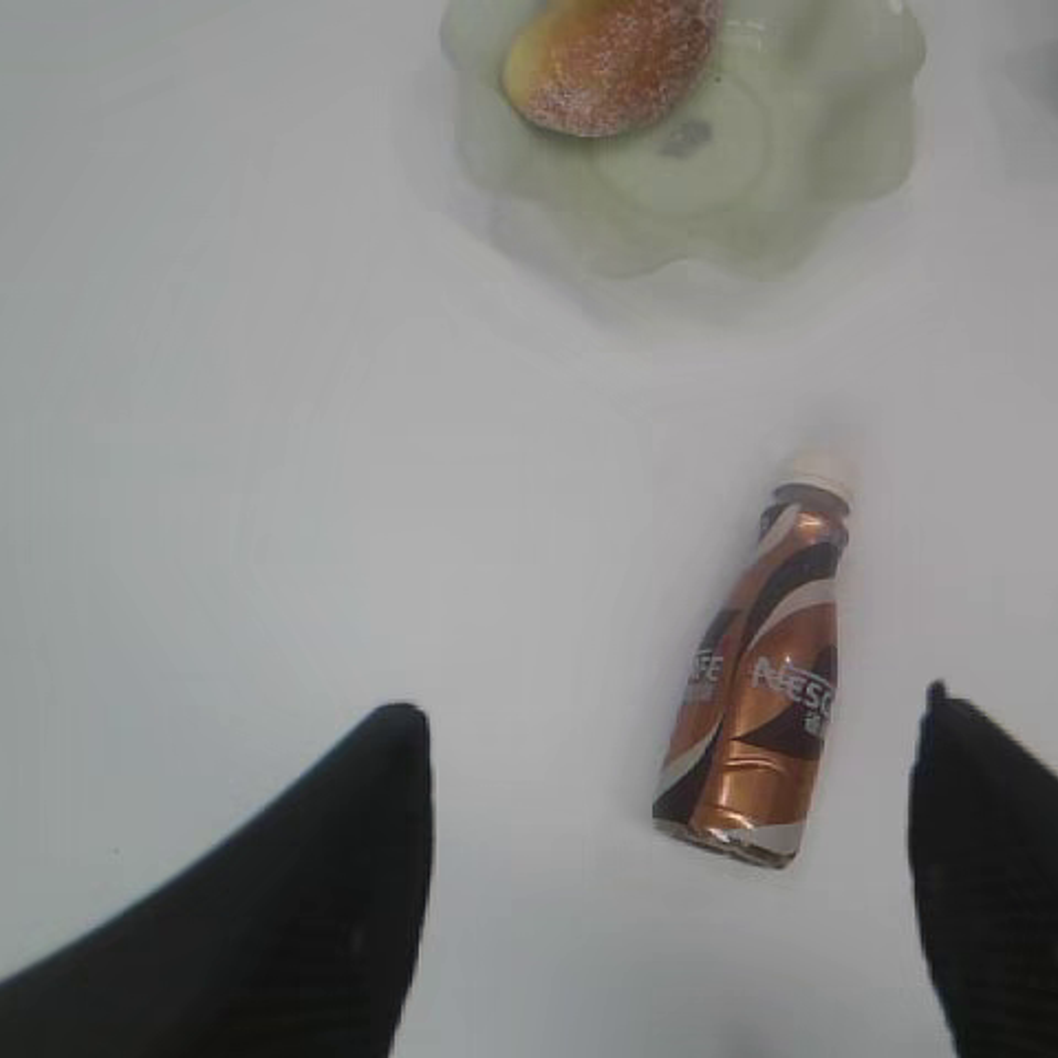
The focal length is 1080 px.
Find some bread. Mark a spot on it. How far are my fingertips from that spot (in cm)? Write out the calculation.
Where the fingertips would meet: pixel (674, 779), depth: about 12.0 cm
Bread: pixel (600, 67), depth: about 48.5 cm
Forward = object depth - fingertip depth = 48.5 - 12.0 = 36.5 cm
Right of the fingertips: about -2.6 cm
Down from the fingertips: about -22.1 cm
Distance = sqrt(forward^2 + right^2 + down^2) = sqrt(36.5^2 + (-2.6)^2 + (-22.1)^2) = 42.7 cm
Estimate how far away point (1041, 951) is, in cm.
8.7
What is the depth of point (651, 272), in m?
0.514
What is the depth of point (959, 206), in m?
0.533
